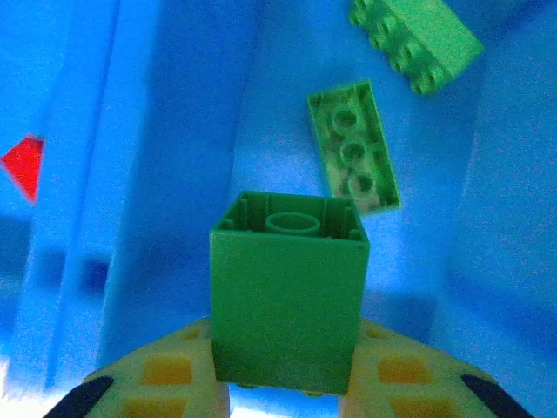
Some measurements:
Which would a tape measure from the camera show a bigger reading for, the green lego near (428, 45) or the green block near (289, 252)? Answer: the green lego
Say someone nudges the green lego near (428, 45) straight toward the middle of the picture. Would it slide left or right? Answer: left
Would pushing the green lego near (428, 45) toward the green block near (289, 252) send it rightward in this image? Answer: no
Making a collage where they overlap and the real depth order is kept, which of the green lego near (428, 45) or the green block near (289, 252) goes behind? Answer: the green lego
